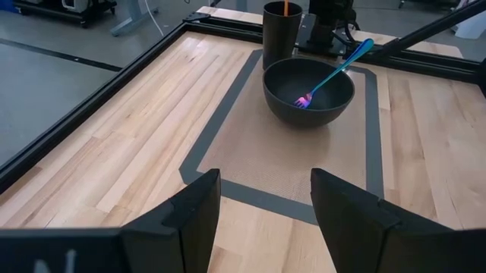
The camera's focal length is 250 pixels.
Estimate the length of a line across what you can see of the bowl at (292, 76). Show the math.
Real span ≈ 14.5 cm
Opposite edges: (265, 92), (354, 92)
Span in the image = 354 - 265 = 89 px
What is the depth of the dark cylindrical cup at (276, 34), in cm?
50.0
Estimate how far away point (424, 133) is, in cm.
43.8
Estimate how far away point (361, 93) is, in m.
0.511
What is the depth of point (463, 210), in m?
0.337
